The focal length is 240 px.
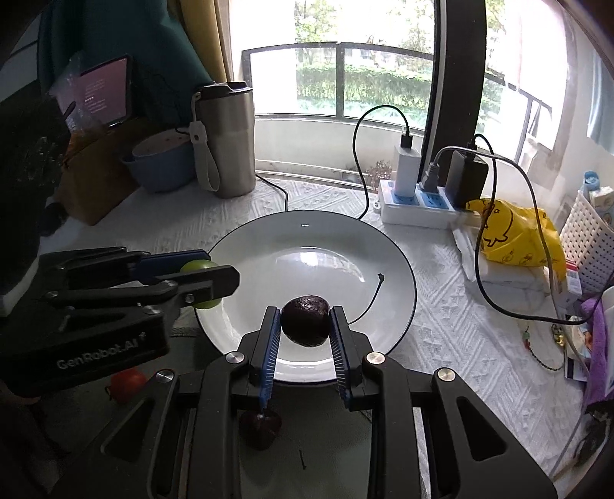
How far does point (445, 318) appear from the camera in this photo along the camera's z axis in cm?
17.6

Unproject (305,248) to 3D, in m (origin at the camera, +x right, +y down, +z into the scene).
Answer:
(0.002, -0.002, 0.239)

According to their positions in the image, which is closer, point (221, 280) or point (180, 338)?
point (221, 280)

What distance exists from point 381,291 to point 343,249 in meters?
0.06

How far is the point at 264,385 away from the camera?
7.1 centimetres

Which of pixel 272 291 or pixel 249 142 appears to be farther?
pixel 249 142

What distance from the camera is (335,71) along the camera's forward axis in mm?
1353

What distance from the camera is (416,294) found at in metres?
0.16

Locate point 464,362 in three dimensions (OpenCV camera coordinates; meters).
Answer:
(0.130, 0.091, 0.143)

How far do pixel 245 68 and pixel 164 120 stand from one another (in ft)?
5.18

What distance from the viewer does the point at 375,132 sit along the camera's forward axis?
150.5 centimetres

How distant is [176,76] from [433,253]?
1.398ft

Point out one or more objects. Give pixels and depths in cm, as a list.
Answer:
- glossy white plate (399, 269): 19.0 cm
- dark fruit (306, 321): 11.5 cm
- brushed-metal tumbler (226, 146): 27.2 cm

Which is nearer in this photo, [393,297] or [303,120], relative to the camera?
[393,297]

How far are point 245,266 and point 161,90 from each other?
0.46m

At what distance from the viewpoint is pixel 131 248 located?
0.826ft

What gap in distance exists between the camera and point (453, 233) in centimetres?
24.1

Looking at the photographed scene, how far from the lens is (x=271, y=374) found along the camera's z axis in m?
0.08
